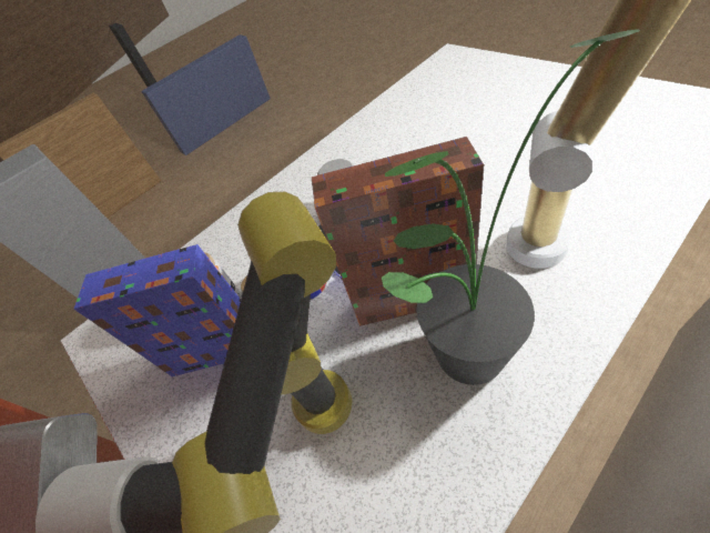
I'm wondering how far point (418,518) is from the box at (164,309). Measure in cm.
Just about 41.5 cm.
Tell me the distance between the camera and the box at (164,309). Measure in cm.
The box at (164,309) sits about 51.5 cm away.
I need to know: is point (276,302) over 73 cm from the camera? (yes/no)
No.
